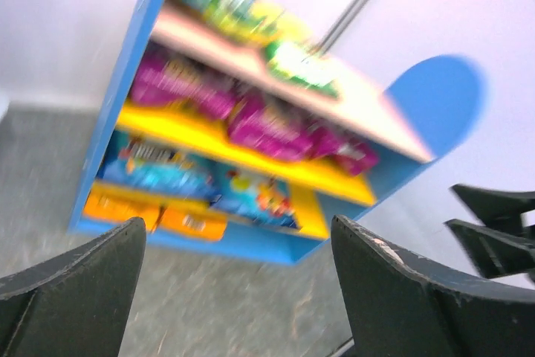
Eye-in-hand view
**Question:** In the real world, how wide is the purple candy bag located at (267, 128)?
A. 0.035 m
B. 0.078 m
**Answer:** B

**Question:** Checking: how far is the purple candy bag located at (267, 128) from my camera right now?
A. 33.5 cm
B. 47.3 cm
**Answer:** B

